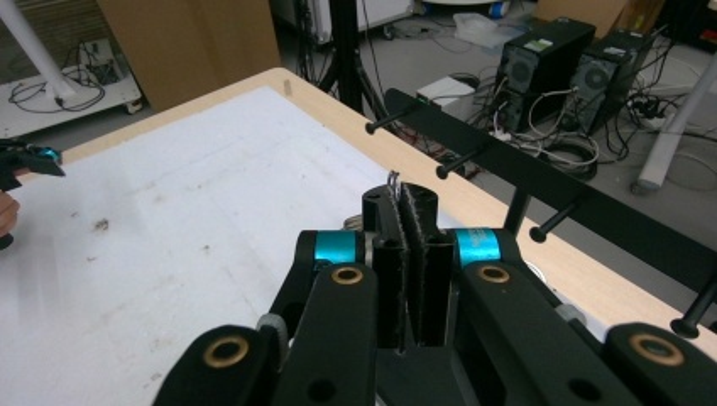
farther item, the black peg rack at 543,190 vs the spot at pixel 492,98: The spot at pixel 492,98
farther target (the spot at pixel 626,87, the spot at pixel 227,32): The spot at pixel 227,32
measured distance the spot at pixel 498,127 to the spot at pixel 626,87: 0.56 m
excess range of the spot at pixel 498,127 relative to the spot at pixel 437,376: 1.30 m
sensor-to-spot at pixel 609,183 distance: 1.42 m
camera-to-spot at pixel 641,307 distance: 0.37 m
dist the spot at pixel 641,307 to the black peg rack at 543,190: 0.26 m
